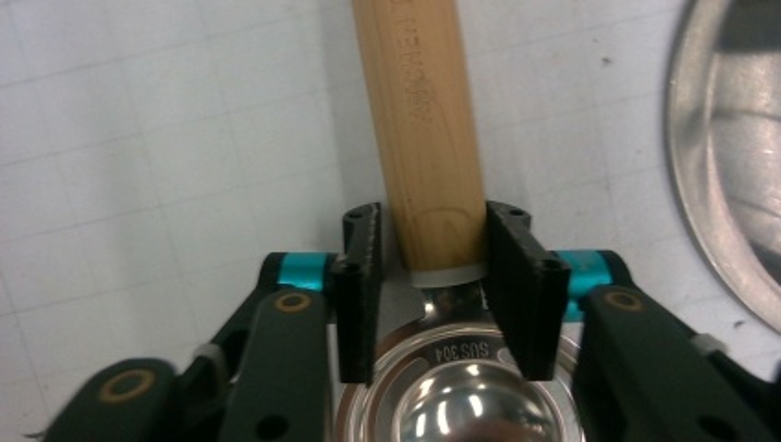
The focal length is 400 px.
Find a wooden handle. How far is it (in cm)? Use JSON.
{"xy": [407, 28], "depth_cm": 7.9}
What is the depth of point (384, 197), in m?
0.10
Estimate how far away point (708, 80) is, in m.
0.10
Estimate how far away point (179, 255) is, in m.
0.10
